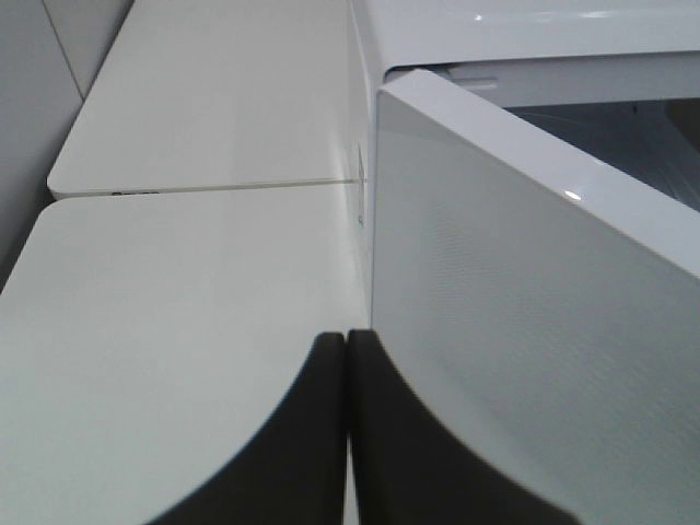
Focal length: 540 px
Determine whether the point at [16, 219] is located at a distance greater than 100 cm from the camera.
no

